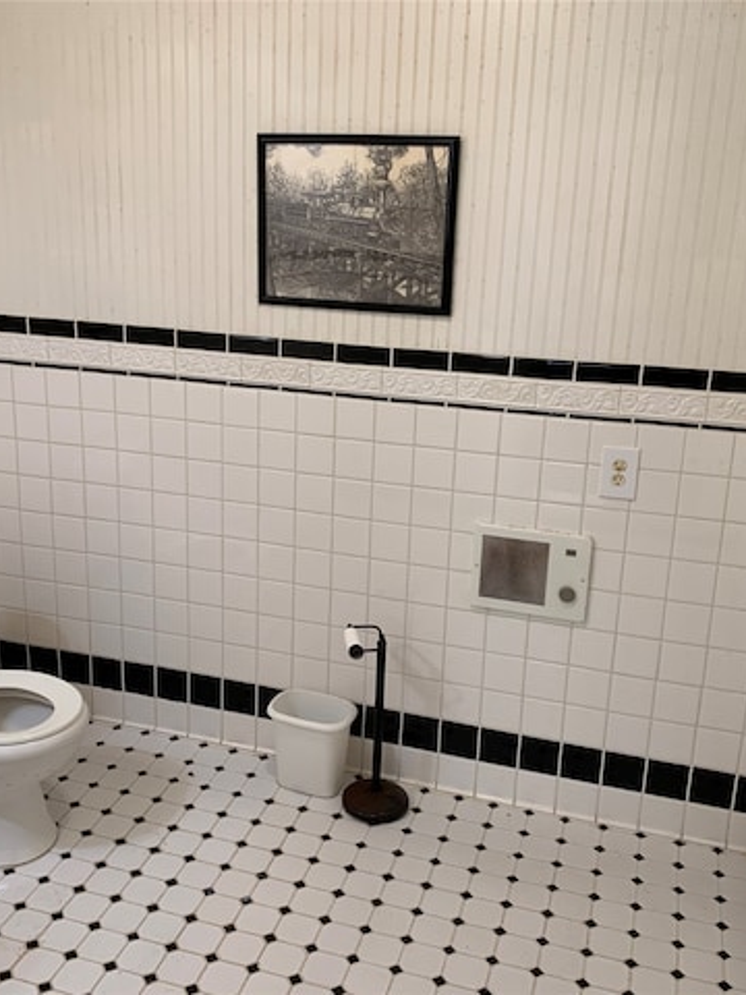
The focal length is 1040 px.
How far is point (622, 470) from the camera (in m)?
2.72
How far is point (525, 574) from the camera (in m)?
2.85
